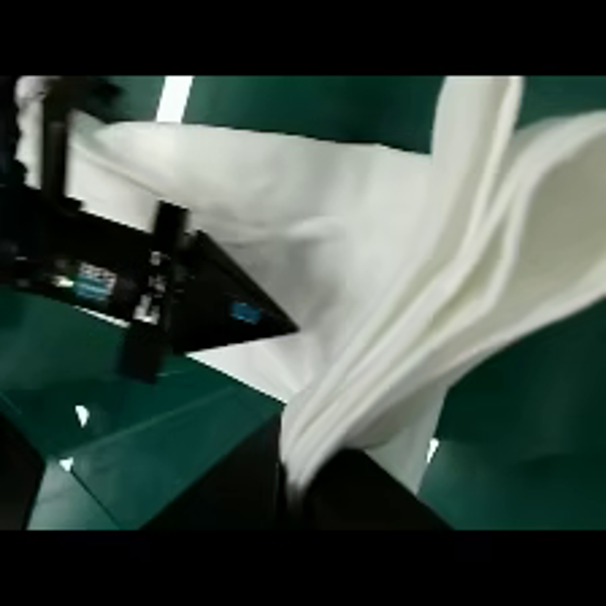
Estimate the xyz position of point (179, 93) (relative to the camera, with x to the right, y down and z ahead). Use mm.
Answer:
(-60, -176, 450)

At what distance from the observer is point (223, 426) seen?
0.45 m

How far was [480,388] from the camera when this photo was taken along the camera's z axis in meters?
0.34

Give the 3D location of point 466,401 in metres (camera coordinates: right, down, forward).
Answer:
(0.114, 0.036, 0.346)

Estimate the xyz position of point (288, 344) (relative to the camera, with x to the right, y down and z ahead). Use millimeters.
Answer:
(16, 5, 405)

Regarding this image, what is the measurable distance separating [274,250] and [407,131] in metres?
0.11

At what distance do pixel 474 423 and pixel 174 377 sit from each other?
23.2 centimetres

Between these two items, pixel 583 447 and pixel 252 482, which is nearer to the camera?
pixel 252 482

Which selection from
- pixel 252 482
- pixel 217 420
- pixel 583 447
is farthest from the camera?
pixel 217 420

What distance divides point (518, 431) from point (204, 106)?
0.30 metres

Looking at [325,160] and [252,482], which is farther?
[325,160]

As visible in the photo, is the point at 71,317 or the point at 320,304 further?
the point at 71,317

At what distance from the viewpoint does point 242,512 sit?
0.11 meters

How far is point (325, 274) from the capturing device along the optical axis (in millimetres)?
385

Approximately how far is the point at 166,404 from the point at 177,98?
230mm

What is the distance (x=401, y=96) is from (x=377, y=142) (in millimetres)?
29

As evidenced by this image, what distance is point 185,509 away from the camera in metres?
0.11

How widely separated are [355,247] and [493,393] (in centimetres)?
11.5

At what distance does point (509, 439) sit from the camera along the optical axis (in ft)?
1.09

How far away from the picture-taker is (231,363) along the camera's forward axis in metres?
0.44

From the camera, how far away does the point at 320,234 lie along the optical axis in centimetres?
38.2

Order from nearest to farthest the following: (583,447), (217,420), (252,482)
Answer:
(252,482), (583,447), (217,420)

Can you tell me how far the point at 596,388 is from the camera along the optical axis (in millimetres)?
306
